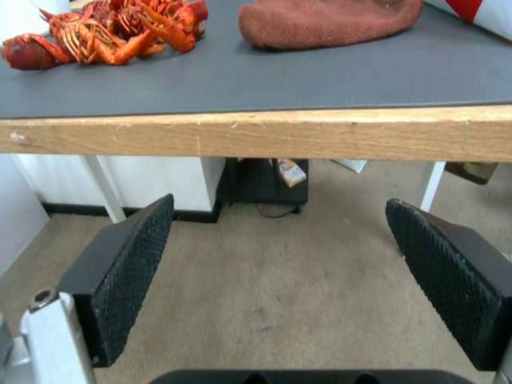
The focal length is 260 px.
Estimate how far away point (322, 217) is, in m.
1.12
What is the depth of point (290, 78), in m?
0.20
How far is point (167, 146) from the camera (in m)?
0.19
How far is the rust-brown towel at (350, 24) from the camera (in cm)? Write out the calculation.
Real size ≈ 15.7 cm
Edges: (239, 24), (413, 24)
Size in pixels = 413 − 239 = 174 px
Distance = focal length × real size ÷ size in pixels = 260 × 15.7 ÷ 174 = 23.5 cm
